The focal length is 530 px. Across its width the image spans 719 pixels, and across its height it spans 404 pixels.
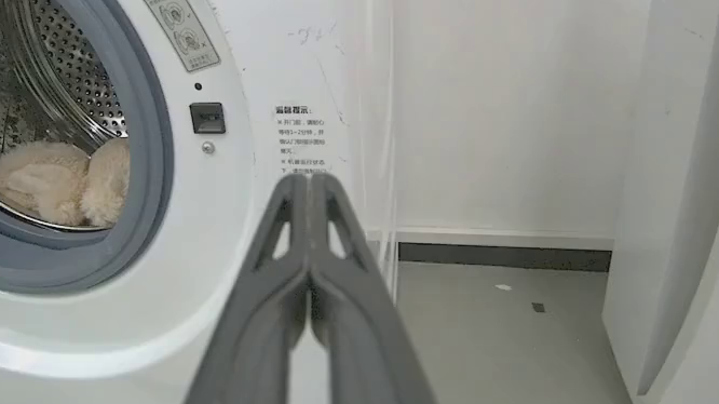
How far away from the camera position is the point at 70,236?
51.4cm

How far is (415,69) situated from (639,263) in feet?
1.30

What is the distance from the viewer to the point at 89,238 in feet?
1.65

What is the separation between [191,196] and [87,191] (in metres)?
0.22

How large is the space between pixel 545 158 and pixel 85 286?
68.8 cm

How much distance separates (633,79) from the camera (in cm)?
78.2

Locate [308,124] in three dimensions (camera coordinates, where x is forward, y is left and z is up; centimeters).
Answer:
(32.0, 3.1, 4.7)

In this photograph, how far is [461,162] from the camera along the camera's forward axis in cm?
88.8

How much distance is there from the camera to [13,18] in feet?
2.02

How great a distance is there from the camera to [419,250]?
99.0 centimetres

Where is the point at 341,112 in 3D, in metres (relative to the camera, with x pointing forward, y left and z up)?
(0.314, 0.011, 0.053)

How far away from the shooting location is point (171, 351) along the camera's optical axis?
17.24 inches

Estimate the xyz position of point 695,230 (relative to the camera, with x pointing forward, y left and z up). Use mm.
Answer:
(551, -324, -26)

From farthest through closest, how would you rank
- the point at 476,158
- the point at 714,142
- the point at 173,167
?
the point at 476,158 → the point at 714,142 → the point at 173,167

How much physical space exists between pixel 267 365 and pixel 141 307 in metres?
0.42

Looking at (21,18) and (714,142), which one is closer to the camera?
(714,142)

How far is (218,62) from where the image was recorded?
12.85 inches

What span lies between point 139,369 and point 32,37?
48.1 cm

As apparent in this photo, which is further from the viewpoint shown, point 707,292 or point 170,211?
point 707,292

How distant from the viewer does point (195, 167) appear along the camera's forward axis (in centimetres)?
37.0

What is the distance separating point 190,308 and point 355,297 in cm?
38.8

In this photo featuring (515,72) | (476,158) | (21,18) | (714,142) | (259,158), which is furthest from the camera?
(476,158)

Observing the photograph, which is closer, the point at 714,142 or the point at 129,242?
the point at 129,242
